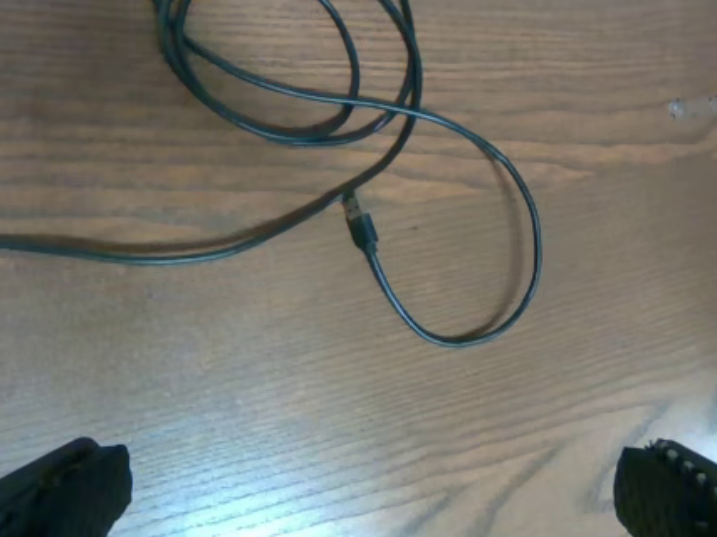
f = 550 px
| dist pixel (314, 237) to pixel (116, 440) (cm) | 15 |
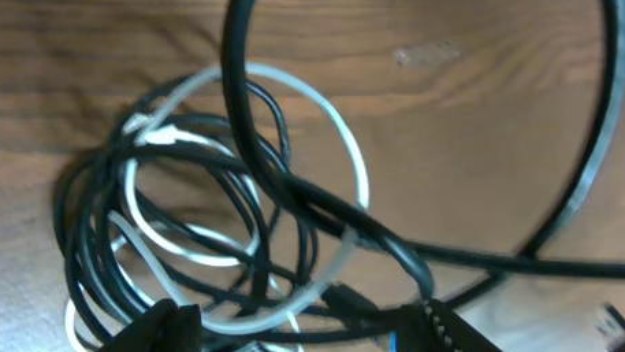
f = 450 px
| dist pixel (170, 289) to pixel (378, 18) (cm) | 24 |
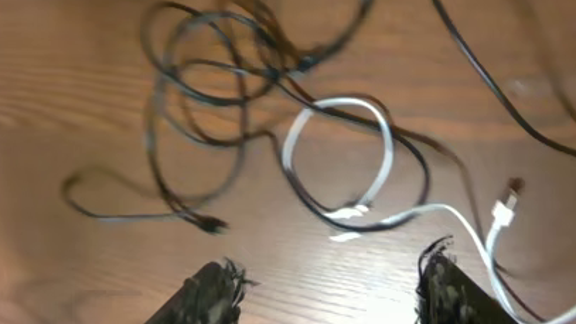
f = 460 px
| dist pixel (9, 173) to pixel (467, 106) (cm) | 55 |
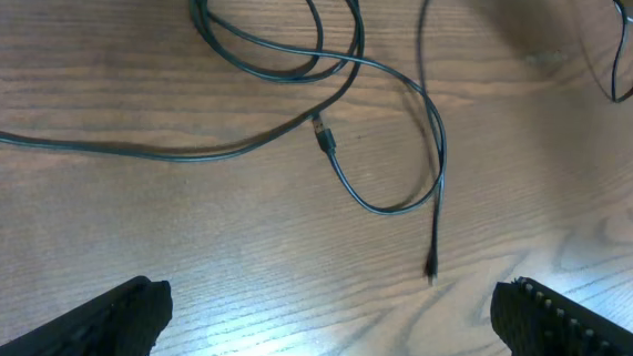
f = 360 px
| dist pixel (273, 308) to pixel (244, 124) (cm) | 15 |
